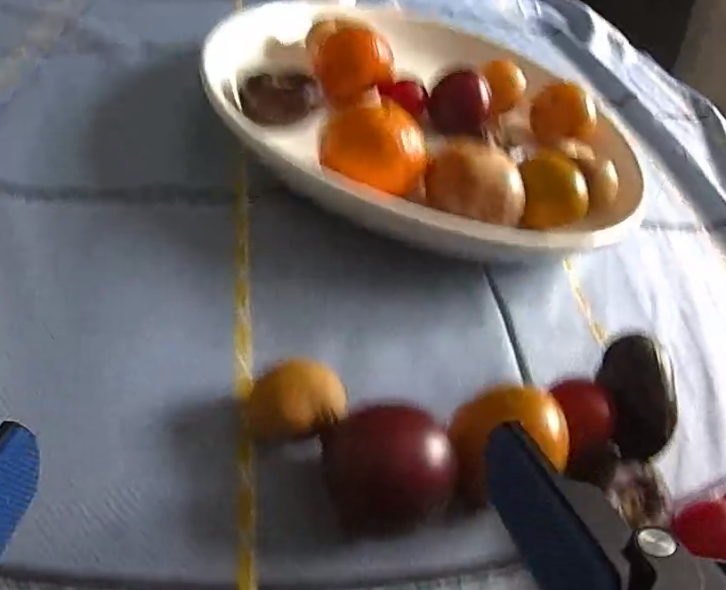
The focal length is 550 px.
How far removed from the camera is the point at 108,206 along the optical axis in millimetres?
218

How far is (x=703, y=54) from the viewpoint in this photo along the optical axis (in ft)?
4.472

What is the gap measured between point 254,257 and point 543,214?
0.427 feet

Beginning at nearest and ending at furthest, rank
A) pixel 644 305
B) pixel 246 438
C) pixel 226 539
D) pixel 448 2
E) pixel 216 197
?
pixel 226 539, pixel 246 438, pixel 216 197, pixel 644 305, pixel 448 2

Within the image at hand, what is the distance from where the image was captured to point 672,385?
17.3cm

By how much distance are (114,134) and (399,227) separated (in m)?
0.158

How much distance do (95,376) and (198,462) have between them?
0.046m

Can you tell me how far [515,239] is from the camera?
20.5cm

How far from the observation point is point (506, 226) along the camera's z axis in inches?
8.86

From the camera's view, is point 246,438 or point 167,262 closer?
point 246,438

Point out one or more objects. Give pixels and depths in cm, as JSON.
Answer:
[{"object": "tan fruit", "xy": [295, 398], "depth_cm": 15.4}, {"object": "white bowl", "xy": [411, 33], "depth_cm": 37.2}, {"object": "dark fruit", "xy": [638, 393], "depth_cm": 17.3}, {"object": "dark red plum", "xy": [389, 469], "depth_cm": 13.7}]

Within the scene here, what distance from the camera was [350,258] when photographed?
22.9 centimetres

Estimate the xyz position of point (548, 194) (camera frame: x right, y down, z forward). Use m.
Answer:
(0.085, -0.044, 0.236)

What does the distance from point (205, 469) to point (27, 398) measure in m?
0.064

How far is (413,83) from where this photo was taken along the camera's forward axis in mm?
290

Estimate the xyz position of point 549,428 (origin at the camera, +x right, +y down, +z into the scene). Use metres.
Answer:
(0.057, 0.040, 0.155)

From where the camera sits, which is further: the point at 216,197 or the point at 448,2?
the point at 448,2

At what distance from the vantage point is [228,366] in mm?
180
